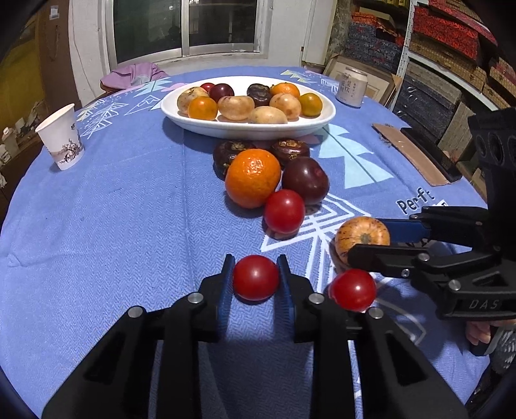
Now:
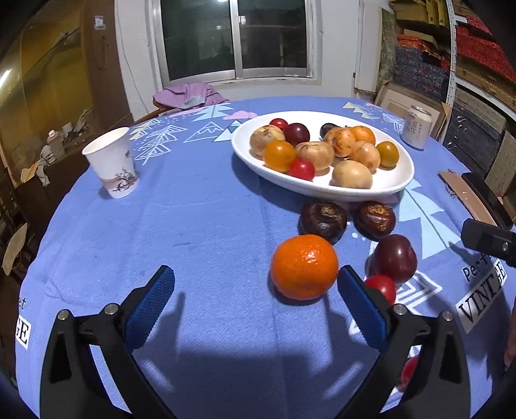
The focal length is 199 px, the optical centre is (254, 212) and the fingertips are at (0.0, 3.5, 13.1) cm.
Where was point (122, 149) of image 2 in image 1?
[68, 122]
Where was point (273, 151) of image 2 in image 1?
[196, 106]
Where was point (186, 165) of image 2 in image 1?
[124, 132]
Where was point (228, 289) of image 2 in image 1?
[148, 218]
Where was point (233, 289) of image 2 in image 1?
[153, 218]
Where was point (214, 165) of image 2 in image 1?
[147, 128]
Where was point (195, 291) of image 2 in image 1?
[122, 224]
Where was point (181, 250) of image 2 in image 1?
[113, 195]
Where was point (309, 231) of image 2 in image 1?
[219, 163]
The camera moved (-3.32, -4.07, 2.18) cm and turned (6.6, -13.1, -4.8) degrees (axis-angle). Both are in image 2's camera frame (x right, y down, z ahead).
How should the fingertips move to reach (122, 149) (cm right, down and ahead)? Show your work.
Match in image 1: (68, 122)
Lens distortion: too large to triangulate
Depth ≈ 20.1 cm
Right of the camera ≈ -16.8 cm
Down from the camera ≈ -8.0 cm
Offset = (right, down, depth) - fingertips = (-16.8, -8.0, 20.1) - (0.0, 3.5, 13.1) = (-16.8, -11.5, 7.0) cm
Between the fingers? no
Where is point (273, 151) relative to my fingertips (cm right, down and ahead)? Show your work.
Match in image 1: (196, 106)
Lens distortion: too large to triangulate
Depth ≈ 20.7 cm
Right of the camera ≈ 2.0 cm
Down from the camera ≈ -6.6 cm
Offset = (right, down, depth) - fingertips = (2.0, -6.6, 20.7) - (0.0, 3.5, 13.1) = (2.0, -10.1, 7.6) cm
Between the fingers? no
